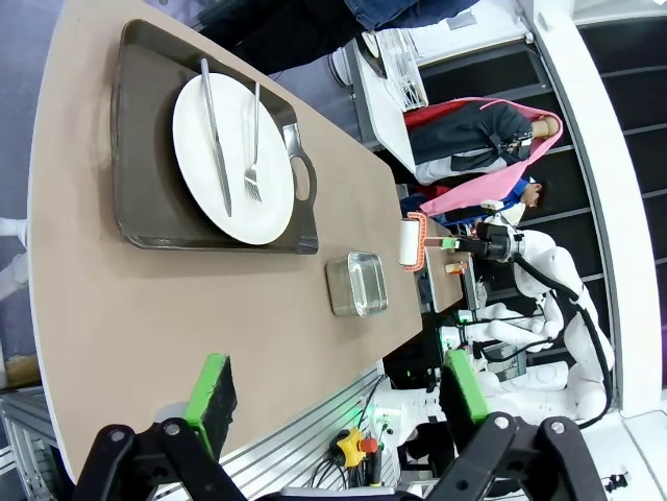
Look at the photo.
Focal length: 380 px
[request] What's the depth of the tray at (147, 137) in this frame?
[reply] approximately 383 mm
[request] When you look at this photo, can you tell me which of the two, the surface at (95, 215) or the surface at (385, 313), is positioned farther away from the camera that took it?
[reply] the surface at (385, 313)
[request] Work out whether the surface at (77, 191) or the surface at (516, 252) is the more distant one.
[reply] the surface at (516, 252)
